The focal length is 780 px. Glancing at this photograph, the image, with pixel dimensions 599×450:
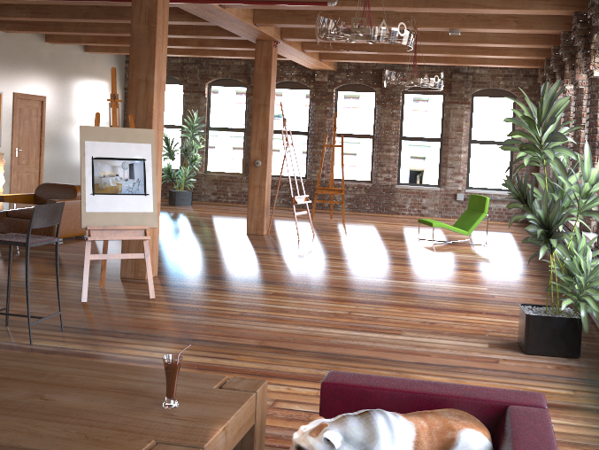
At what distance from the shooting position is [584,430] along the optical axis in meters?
4.37

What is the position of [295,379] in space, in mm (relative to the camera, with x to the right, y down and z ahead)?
(-25, 986, 5109)

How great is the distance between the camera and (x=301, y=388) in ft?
16.2

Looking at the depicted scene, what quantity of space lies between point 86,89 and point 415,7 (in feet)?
31.2

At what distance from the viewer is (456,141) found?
647 inches

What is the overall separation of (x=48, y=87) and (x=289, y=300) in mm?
9392

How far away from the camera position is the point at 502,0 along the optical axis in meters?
8.59

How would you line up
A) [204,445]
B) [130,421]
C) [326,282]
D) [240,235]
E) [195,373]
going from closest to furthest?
[204,445], [130,421], [195,373], [326,282], [240,235]

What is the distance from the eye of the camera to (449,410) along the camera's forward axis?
9.09 ft

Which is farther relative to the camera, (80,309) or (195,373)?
(80,309)

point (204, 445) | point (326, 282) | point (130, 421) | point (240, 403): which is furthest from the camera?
point (326, 282)

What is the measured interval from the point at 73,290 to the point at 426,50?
7.85 metres

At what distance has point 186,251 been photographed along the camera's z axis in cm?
1048

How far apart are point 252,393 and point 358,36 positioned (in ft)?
11.5

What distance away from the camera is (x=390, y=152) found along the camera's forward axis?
16.8 m

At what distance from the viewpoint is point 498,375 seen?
5.38 meters

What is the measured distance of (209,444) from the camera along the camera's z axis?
8.46 ft

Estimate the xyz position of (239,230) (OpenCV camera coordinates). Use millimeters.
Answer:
(-987, 89, 13024)

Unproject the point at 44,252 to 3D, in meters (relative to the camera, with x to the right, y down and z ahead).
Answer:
(-3.13, 0.32, 9.86)

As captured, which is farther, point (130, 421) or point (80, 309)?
point (80, 309)

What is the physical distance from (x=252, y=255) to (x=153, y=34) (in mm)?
3414

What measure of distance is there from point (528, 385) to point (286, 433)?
1.86 m

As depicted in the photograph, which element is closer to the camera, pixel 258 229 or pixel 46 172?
pixel 258 229
